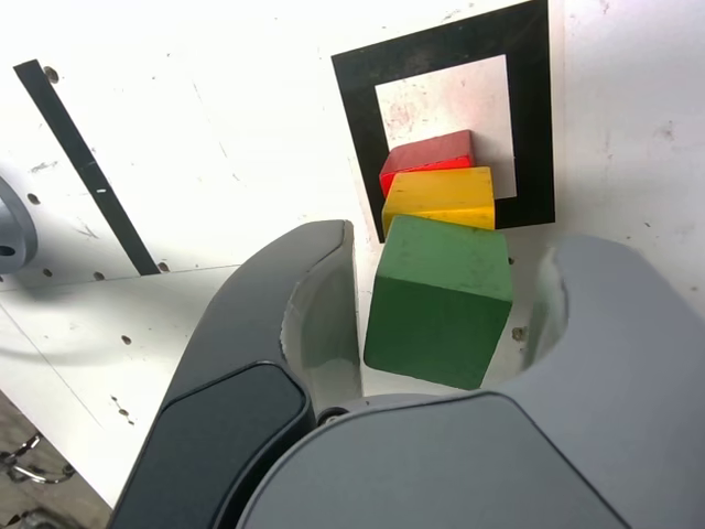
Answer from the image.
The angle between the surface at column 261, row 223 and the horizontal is 0°.
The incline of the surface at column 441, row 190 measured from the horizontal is 89°.
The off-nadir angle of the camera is 36°.
